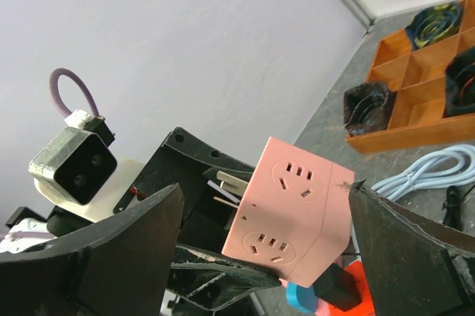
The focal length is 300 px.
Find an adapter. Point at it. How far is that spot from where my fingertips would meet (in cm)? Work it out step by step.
Where the fingertips would meet: at (266, 190), depth ≈ 15.0 cm
Adapter: at (289, 230), depth ≈ 16.0 cm
Ahead = object depth − fingertip depth = 16.0 − 15.0 = 1.0 cm
Right of the fingertips ≈ 1.3 cm
Down from the fingertips ≈ 2.2 cm
Total distance = √(ahead² + right² + down²) = √(1.0² + 1.3² + 2.2²) = 2.7 cm
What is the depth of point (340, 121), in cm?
68.0
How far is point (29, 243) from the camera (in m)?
0.397
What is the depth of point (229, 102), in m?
0.784
